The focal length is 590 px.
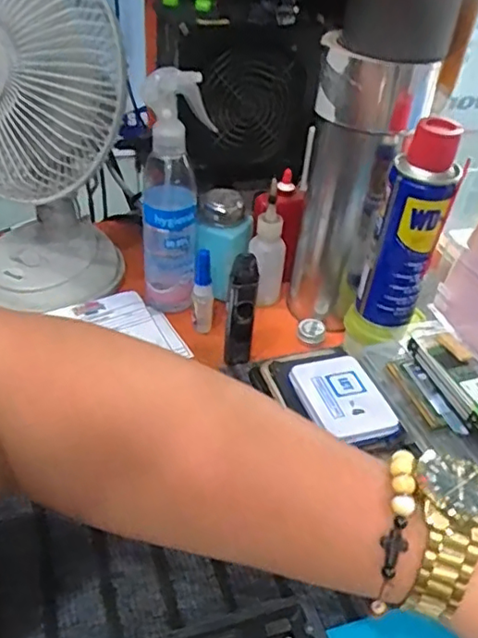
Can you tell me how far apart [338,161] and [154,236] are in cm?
17.5

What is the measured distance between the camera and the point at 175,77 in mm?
478

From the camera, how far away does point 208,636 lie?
33.2 cm

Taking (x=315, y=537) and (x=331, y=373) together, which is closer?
(x=315, y=537)

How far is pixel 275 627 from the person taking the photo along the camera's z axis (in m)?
0.336

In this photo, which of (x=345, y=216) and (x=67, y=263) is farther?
(x=67, y=263)

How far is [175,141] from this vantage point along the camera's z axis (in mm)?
501

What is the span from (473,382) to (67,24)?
404 millimetres

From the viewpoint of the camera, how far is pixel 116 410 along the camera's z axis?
26.3 cm

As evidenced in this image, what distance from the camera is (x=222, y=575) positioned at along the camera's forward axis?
38.0 centimetres

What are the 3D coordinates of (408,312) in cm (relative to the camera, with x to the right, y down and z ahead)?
(14.9, -0.5, 52.2)

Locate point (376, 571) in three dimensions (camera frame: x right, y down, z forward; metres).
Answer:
(0.060, 0.110, 0.253)

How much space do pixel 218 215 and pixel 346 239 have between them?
0.409 feet

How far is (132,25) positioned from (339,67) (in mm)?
247

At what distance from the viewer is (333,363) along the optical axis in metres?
0.469

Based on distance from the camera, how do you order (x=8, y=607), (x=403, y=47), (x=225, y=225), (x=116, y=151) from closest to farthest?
1. (x=8, y=607)
2. (x=403, y=47)
3. (x=225, y=225)
4. (x=116, y=151)

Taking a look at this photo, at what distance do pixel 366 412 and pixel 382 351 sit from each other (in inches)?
2.80

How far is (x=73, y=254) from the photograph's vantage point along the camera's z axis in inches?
24.33

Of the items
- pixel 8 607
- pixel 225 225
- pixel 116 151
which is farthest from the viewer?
pixel 116 151

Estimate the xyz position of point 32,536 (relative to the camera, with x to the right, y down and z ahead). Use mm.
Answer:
(-139, 147, 393)

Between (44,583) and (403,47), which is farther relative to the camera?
(403,47)

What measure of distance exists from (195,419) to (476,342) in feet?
0.914

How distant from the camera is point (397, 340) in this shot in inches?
19.85
